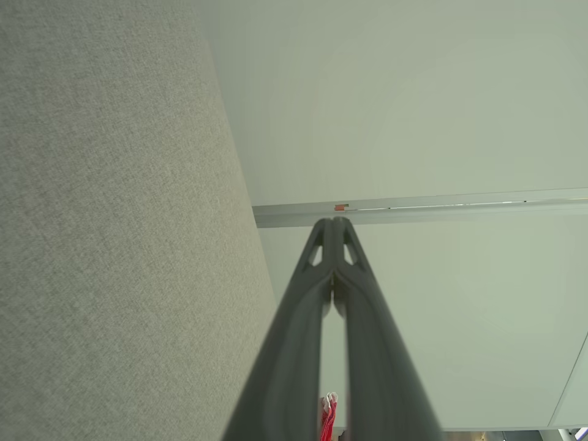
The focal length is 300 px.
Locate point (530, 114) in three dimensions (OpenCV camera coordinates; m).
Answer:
(0.474, -0.212, 0.550)

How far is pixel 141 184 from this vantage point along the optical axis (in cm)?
22.5

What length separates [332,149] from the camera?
0.70 meters

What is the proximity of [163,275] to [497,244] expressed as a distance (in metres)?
0.74

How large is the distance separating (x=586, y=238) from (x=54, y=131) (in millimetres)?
957

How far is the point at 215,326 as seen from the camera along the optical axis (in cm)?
31.9

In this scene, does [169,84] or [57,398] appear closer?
[57,398]

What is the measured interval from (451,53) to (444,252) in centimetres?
46.0

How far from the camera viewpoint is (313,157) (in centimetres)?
71.5

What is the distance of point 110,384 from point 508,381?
1.14m

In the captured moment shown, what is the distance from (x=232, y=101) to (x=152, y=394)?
23.80 inches

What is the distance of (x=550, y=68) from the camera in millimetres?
500

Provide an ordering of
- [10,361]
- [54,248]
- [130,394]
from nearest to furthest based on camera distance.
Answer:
[10,361] → [54,248] → [130,394]

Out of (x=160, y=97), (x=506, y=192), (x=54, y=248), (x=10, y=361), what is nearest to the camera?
(x=10, y=361)

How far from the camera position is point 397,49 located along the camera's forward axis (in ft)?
1.88

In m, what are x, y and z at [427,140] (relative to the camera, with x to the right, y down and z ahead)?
(0.298, -0.179, 0.644)

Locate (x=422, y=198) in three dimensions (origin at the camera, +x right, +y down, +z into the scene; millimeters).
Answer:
(312, -53, 707)

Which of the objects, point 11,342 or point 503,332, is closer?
point 11,342

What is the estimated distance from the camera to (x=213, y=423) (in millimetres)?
306

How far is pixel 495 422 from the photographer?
100.8 cm

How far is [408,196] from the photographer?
0.72 meters

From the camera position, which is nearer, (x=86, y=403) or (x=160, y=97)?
(x=86, y=403)

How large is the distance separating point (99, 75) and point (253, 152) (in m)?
0.55
